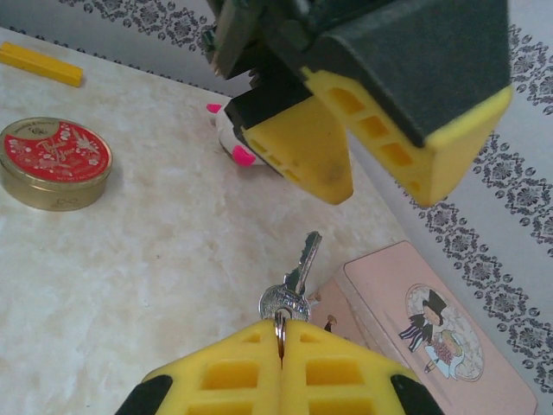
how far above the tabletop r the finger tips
approximately 23.3 centimetres

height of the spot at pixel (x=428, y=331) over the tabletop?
approximately 8.6 centimetres

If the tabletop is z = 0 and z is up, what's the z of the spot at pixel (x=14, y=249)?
approximately 0.0 centimetres

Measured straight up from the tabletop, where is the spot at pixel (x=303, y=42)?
approximately 29.1 centimetres

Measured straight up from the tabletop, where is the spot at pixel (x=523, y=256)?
approximately 14.0 centimetres

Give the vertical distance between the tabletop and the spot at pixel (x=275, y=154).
approximately 22.7 centimetres

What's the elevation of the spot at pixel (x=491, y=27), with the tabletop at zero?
approximately 31.7 centimetres

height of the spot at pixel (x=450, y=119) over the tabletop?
approximately 29.6 centimetres

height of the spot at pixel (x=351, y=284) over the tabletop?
approximately 8.5 centimetres

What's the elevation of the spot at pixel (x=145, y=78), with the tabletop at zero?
approximately 0.0 centimetres

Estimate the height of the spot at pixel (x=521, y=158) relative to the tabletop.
approximately 23.6 centimetres

